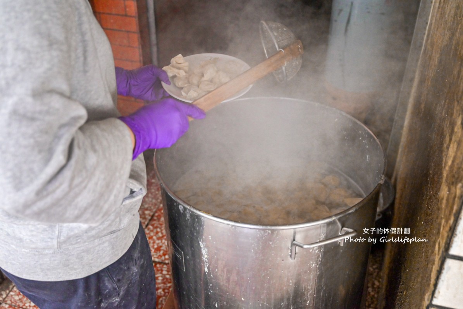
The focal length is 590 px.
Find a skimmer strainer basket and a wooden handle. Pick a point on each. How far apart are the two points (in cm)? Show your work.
Skimmer strainer basket: pixel (278, 43), depth ≈ 141.0 cm
Wooden handle: pixel (249, 76), depth ≈ 129.7 cm
Gap across the image ≈ 11.9 cm
Depth gap = 141.0 - 129.7 = 11.3 cm
Total distance = √(gap across the image² + depth gap²) = √(11.9² + 11.3²) = 16.4 cm
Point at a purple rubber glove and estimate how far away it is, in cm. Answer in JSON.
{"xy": [160, 123], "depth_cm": 112.3}
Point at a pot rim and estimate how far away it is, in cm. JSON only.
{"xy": [278, 226], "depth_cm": 109.0}
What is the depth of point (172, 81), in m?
1.539
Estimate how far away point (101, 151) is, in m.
0.964
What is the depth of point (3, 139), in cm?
87.8
